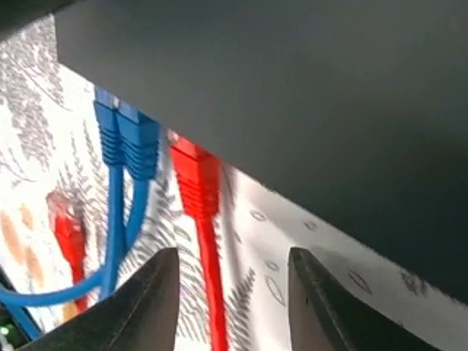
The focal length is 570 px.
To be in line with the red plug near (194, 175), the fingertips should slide 1 cm to the left.
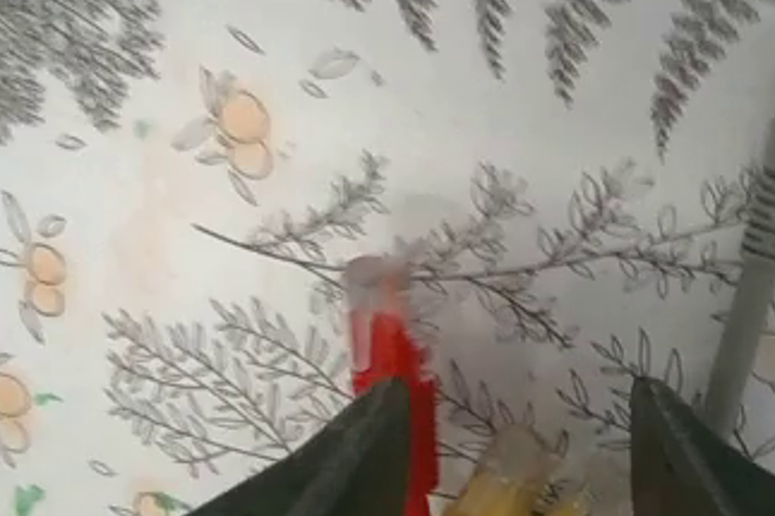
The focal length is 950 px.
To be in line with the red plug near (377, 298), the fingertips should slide 3 cm to the left.
